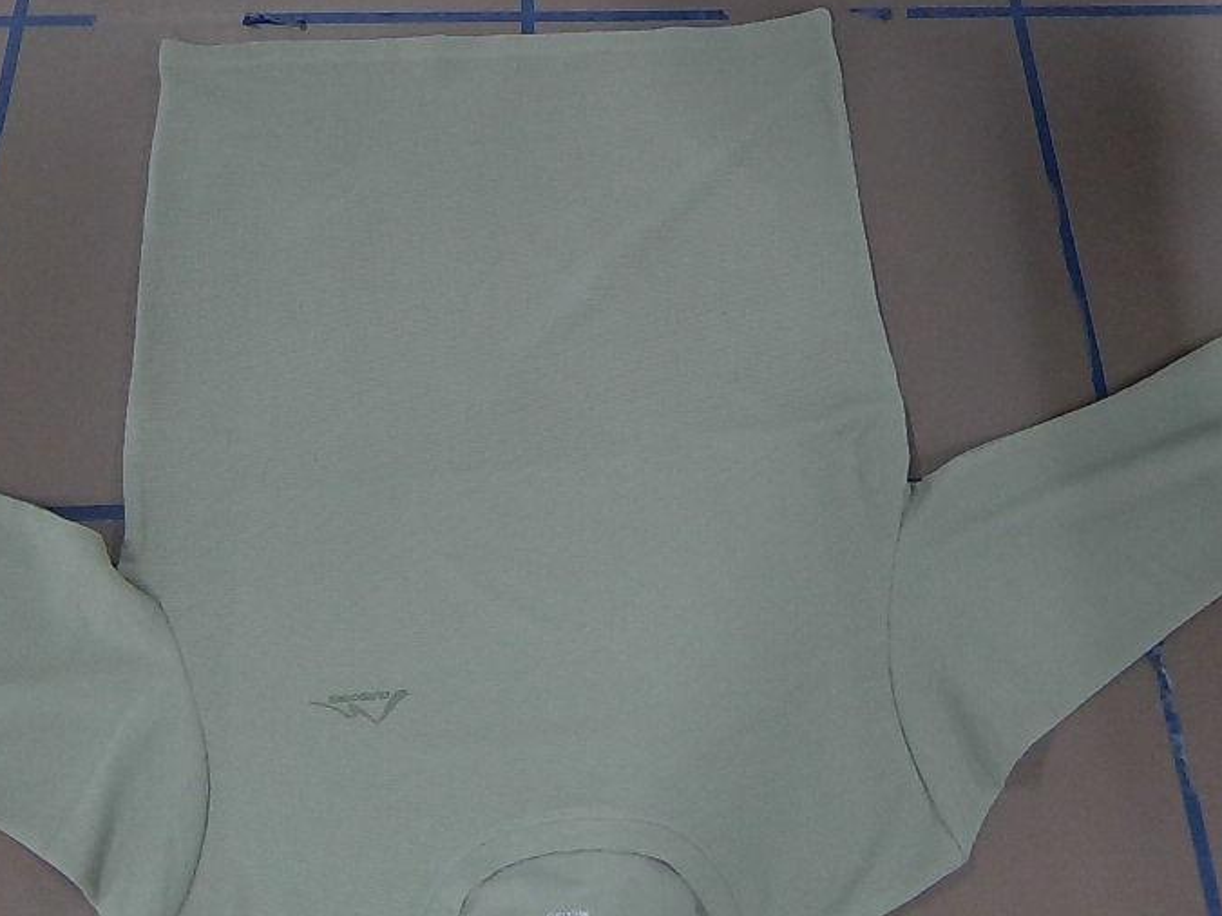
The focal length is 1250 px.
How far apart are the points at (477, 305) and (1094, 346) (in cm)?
44.4
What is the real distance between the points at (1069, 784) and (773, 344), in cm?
33.6
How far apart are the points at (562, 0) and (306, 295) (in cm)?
32.5
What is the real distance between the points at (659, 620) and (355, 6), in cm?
54.5
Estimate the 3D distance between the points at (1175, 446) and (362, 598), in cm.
55.7
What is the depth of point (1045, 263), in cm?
92.7
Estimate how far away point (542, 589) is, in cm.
79.9
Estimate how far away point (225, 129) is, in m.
0.94
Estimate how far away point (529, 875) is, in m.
0.73
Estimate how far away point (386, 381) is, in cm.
86.7
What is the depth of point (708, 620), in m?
0.79
